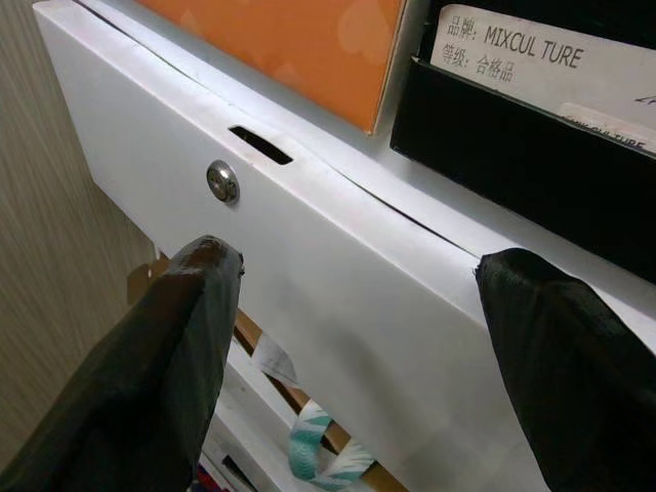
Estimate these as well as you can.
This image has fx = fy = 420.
Prompt: Am I right that the surface at (393,330) is closer to the camera than the surface at (489,113), or not? (Y/N)
Response: N

Prompt: Is the surface at (531,78) more remote from the camera than the surface at (182,455)? (Y/N)
Response: Y

Prompt: i need the depth for the surface at (617,279)
Give it in centimeters.
Response: 11.5 centimeters

Prompt: If you measured from the camera, would the surface at (397,256) or the surface at (409,31) be closer?
Response: the surface at (409,31)

